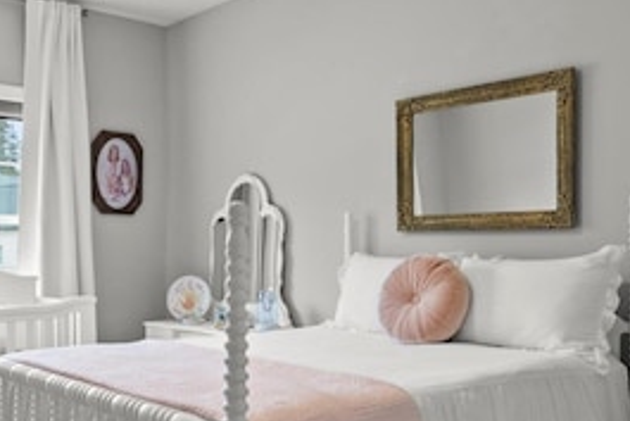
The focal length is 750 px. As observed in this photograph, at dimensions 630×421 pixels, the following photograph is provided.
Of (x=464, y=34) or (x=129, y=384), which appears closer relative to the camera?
(x=129, y=384)

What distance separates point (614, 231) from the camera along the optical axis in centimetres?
296

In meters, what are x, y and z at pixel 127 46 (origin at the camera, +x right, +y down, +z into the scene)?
(-1.21, -1.04, 4.73)

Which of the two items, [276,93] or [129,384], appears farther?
[276,93]

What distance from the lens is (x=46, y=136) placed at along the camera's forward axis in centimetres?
418

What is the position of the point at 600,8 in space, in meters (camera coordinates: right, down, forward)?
(1.01, -0.73, 3.04)

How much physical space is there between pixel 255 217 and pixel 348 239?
731 millimetres

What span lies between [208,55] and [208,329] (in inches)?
68.7

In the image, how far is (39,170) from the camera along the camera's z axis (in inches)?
162

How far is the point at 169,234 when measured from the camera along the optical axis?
4880 millimetres

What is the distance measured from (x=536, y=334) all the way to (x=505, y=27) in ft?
4.31

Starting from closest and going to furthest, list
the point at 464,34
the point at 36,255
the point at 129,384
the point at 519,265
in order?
the point at 129,384, the point at 519,265, the point at 464,34, the point at 36,255

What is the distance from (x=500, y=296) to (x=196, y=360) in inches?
46.3

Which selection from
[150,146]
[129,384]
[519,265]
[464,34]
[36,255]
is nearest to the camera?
[129,384]

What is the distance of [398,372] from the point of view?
86.3 inches

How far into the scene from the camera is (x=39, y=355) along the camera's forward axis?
2.30m

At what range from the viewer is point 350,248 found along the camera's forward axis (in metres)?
3.78

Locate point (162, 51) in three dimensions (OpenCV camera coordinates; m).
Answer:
(-1.02, -1.05, 4.94)

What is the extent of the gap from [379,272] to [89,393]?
1692 millimetres

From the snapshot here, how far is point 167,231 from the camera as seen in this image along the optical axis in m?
4.88

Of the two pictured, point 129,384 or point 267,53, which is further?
point 267,53

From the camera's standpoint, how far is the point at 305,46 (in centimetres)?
410

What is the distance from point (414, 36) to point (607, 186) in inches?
44.2
